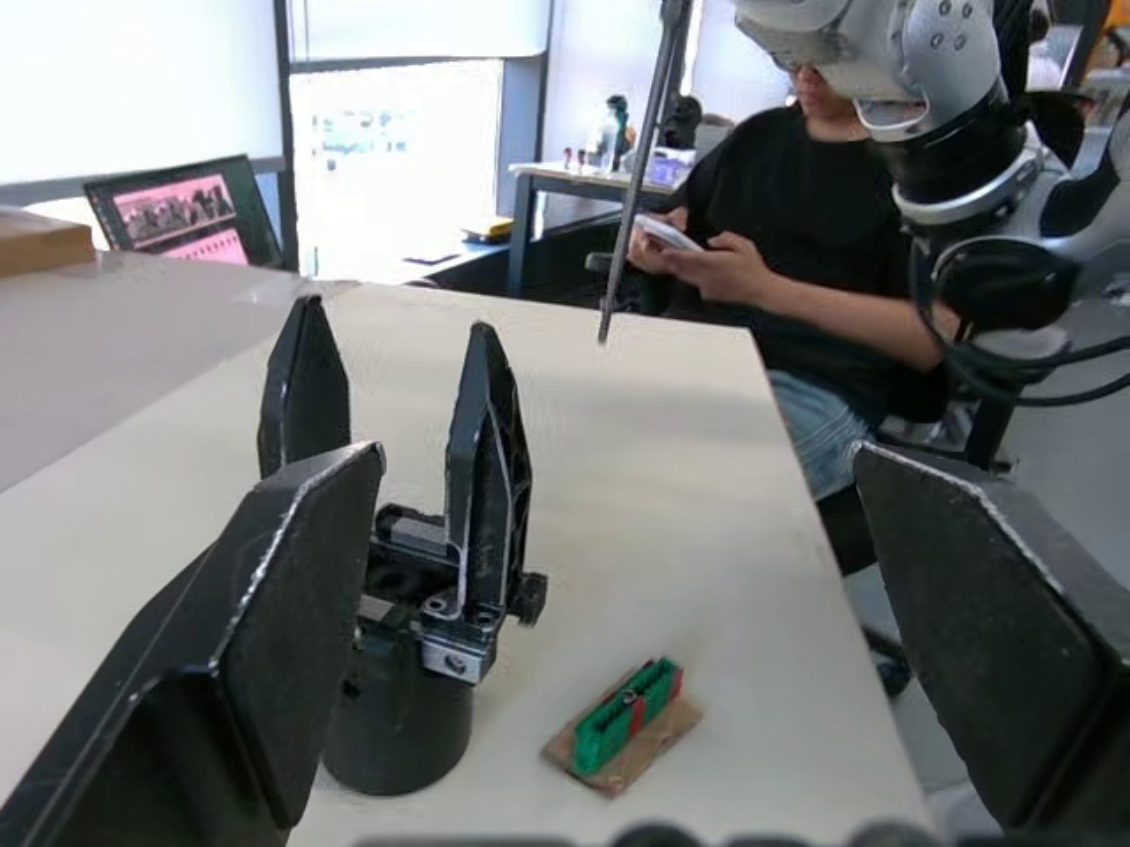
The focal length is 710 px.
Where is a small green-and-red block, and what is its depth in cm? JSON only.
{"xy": [654, 687], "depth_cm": 23.2}
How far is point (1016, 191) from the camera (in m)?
0.316
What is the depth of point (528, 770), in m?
0.216
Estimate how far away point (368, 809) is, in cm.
20.0
